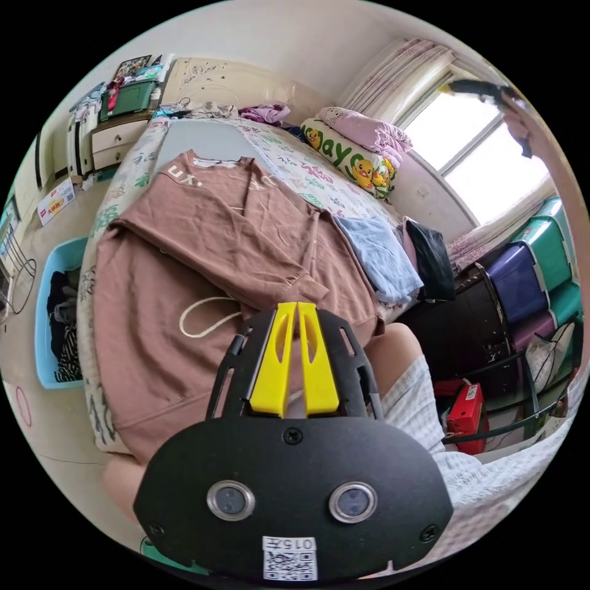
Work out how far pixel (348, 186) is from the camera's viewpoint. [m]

Approximately 0.906m.

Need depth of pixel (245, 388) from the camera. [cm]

Approximately 6.6cm.

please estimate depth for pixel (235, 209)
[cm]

Approximately 35.8cm.

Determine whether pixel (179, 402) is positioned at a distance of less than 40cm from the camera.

Yes.

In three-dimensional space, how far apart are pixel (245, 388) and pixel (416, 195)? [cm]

Approximately 174.6cm.

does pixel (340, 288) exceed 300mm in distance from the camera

Yes.

